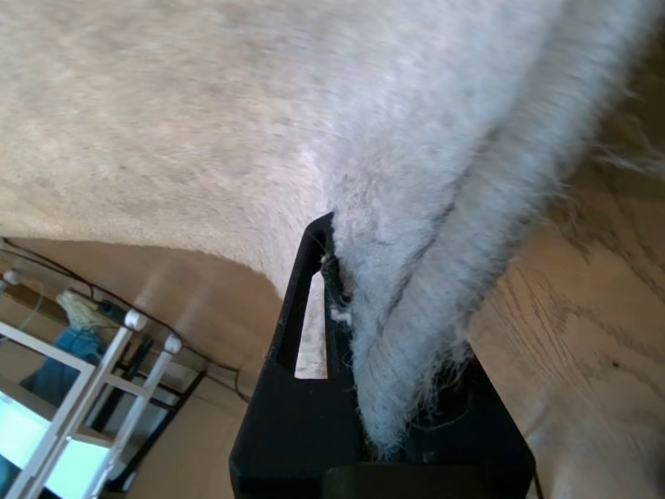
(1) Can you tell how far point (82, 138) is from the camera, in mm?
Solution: 331
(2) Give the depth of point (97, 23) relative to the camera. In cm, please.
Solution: 21.3
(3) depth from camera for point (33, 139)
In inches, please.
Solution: 14.7
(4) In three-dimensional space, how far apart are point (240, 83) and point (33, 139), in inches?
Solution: 10.3
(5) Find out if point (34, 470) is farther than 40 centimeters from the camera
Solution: yep
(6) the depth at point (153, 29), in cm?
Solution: 20.3
